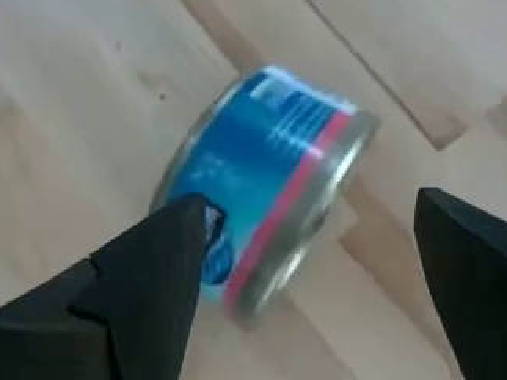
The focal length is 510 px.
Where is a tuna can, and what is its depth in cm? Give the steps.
Pixel: (277, 142)
Opposite edges: (182, 146), (319, 224)
Size in the image = sqrt((319 - 182)^2 + (224 - 146)^2) = 158 px
True size: about 4.5 cm
Depth = focal length * true size / size in the image = 510 * 4.5 / 158 = 14.5 cm
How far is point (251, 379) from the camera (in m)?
0.214
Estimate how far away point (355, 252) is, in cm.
21.7
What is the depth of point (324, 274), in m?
0.217
